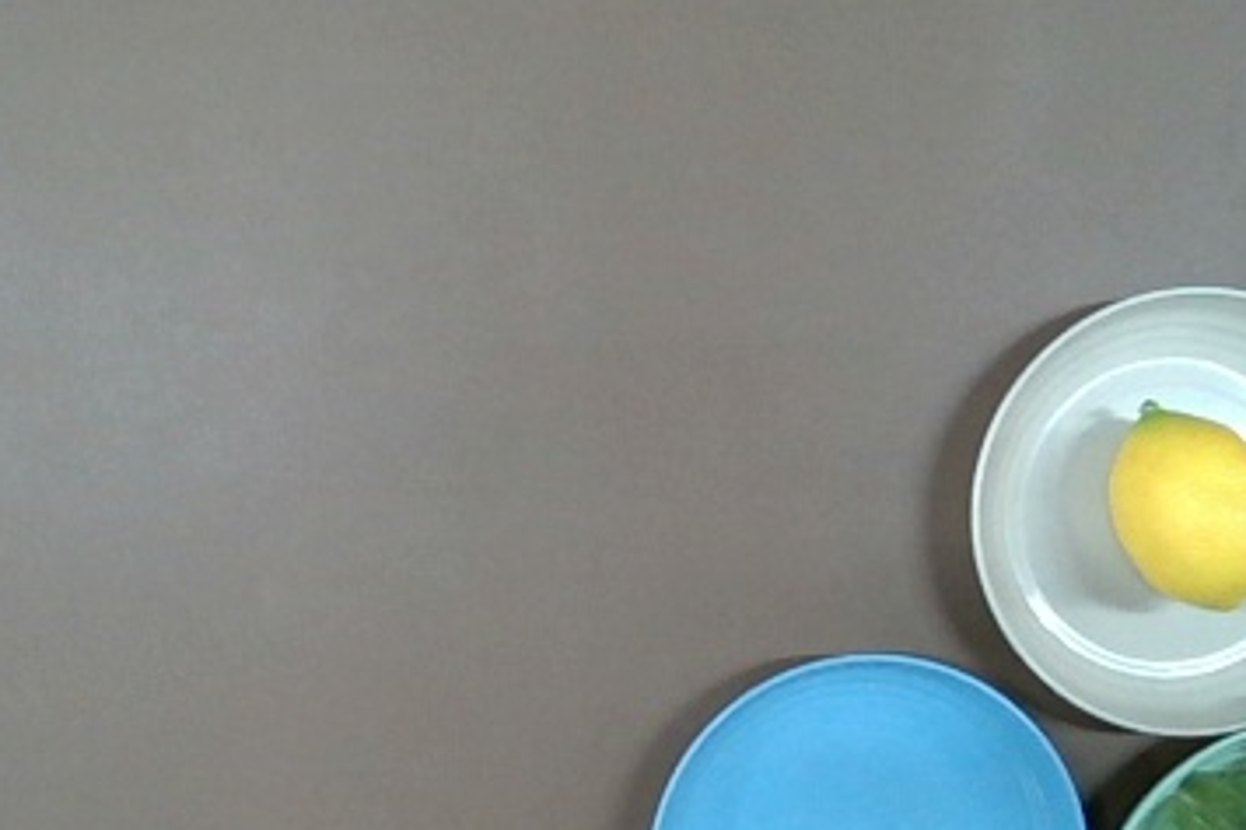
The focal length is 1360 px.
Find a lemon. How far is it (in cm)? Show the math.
Pixel: (1195, 495)
Edges: (1157, 590), (1234, 436)
Size in pixels = sqrt((1234 - 1157)^2 + (590 - 436)^2) = 172 px
Actual size: about 7.0 cm
Depth = focal length * actual size / size in pixels = 1360 * 7.0 / 172 = 55.3 cm
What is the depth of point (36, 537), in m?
0.625
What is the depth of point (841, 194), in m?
0.612
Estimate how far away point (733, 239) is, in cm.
61.4
